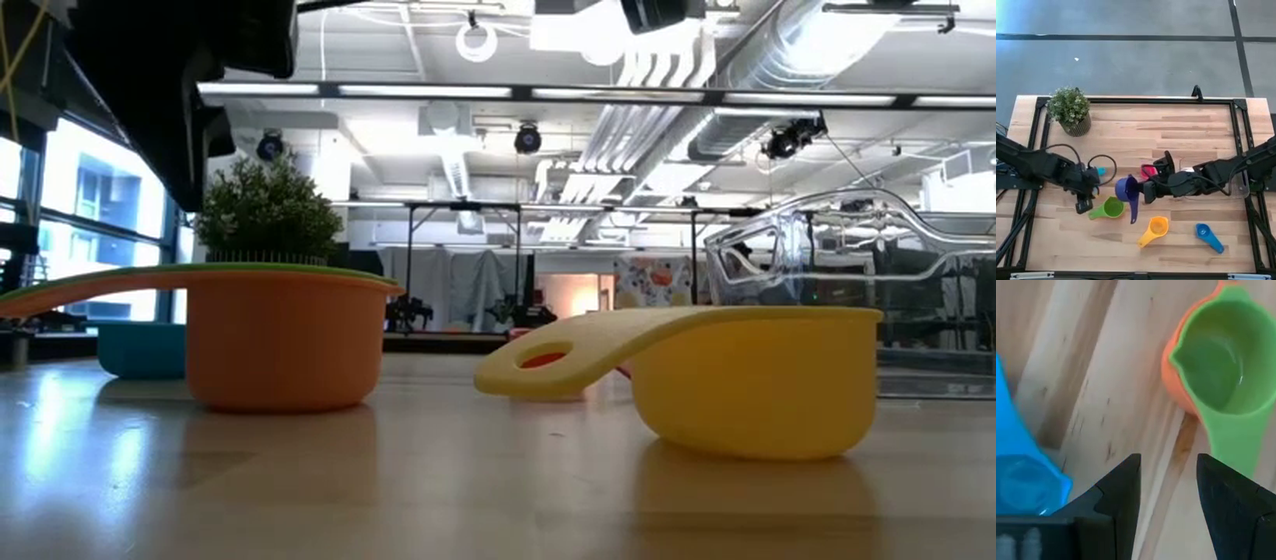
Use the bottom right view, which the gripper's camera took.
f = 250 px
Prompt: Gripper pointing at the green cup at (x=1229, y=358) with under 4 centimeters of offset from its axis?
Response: No.

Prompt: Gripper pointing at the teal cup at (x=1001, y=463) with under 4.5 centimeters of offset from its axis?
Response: No.

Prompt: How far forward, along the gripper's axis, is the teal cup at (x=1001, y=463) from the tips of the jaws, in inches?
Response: 1.9 inches.

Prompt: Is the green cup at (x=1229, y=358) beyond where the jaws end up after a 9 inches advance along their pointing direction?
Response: No.

